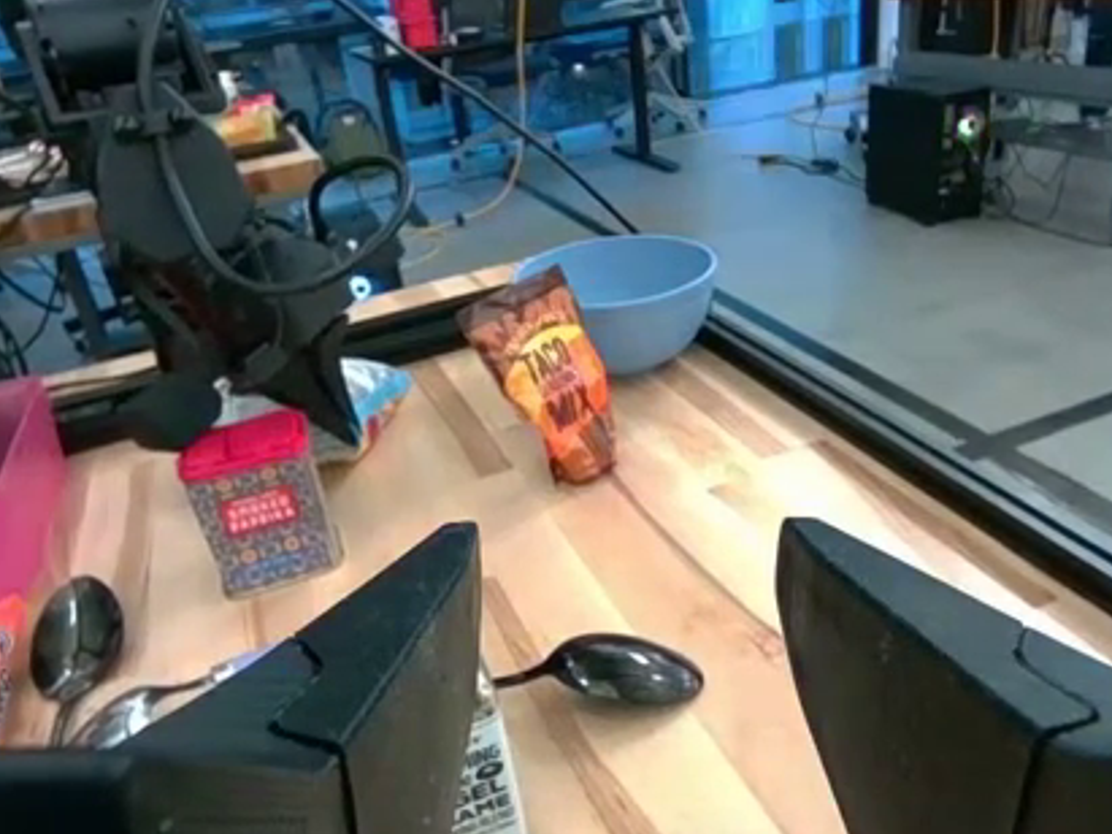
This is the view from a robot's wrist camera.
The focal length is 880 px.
The real width of the small red spice tin @ (247, 467) is roughly 6.3 cm.
Between the orange snack packet @ (523, 328) and the black spoon @ (77, 632), the greater distance from the camera belongs to the orange snack packet.
The true length of the orange snack packet @ (523, 328), not its pixel size, is 12.2 cm.
